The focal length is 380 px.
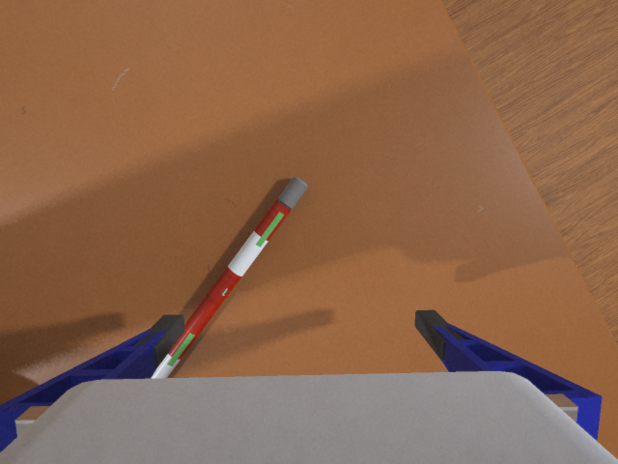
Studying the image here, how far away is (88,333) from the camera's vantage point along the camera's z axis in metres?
0.186

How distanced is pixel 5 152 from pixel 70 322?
0.084 meters

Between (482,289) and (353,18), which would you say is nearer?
(353,18)

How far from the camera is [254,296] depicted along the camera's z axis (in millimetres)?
189

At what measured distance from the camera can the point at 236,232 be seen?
18.5cm

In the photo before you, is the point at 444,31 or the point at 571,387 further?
the point at 444,31

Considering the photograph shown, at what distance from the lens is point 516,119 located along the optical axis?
96.2 cm

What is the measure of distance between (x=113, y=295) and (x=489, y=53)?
3.410 ft

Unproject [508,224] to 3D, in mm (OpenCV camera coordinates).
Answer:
(102, -4, 194)

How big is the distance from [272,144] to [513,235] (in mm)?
130

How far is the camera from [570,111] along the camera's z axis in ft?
3.180

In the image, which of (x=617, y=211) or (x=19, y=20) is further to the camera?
(x=617, y=211)

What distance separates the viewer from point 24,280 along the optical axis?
0.593 ft

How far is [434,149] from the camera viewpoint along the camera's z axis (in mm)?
187

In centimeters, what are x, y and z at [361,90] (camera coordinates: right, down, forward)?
(2.5, -6.7, 18.1)

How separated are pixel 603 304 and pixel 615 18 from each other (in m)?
0.736

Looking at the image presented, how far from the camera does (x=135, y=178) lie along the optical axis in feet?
0.586

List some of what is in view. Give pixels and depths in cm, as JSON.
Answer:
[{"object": "pen", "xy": [233, 275], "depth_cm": 17.9}]
